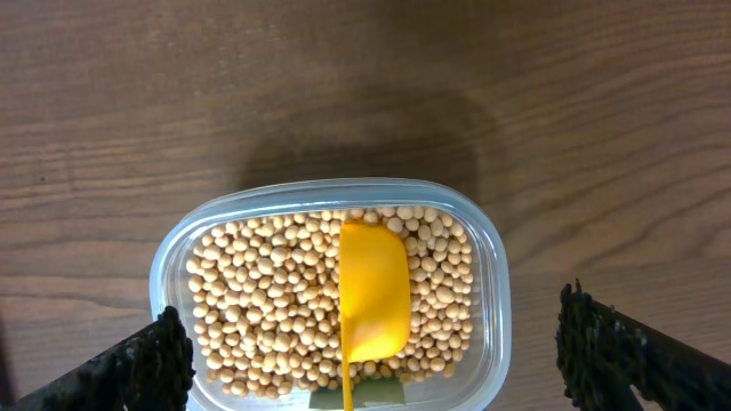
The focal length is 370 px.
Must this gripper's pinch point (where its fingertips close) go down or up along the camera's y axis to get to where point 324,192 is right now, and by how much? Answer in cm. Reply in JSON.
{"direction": "up", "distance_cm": 4.0}

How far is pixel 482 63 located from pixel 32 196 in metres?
0.294

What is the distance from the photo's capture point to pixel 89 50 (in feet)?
0.728

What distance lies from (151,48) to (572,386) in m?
0.261

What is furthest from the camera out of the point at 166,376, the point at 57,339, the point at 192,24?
the point at 57,339

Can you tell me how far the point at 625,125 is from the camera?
0.222m

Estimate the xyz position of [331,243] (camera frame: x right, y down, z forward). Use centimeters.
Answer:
(-1.4, 1.9, 17.8)

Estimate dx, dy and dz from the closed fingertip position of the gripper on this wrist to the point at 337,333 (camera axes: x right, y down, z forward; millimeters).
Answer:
(-12, 31, 92)

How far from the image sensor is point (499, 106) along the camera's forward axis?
0.222 m

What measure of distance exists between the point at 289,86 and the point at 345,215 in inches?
3.82

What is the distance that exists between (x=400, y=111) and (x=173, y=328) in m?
0.174

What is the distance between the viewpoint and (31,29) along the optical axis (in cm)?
22.1

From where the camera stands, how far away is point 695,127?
0.222 m

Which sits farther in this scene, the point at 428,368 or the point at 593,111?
the point at 593,111

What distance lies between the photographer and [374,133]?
0.225 m

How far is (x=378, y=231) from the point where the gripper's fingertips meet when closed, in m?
0.081

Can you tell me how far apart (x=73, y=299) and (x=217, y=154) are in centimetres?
14.0

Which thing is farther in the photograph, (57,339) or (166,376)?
(57,339)

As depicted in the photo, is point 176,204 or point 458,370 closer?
point 458,370

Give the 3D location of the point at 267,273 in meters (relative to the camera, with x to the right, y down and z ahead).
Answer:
(-0.045, 0.033, 0.177)

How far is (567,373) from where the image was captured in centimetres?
9.1

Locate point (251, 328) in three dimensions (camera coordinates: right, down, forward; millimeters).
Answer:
(-55, 62, 183)

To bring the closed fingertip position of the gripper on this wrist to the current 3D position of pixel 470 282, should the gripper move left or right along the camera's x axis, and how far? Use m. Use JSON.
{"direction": "right", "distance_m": 0.053}

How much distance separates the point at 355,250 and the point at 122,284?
0.175 metres

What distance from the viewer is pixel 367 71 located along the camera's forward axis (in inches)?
8.69

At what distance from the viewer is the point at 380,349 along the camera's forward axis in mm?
167

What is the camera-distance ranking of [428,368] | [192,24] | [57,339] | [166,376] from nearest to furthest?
[166,376] → [428,368] → [192,24] → [57,339]
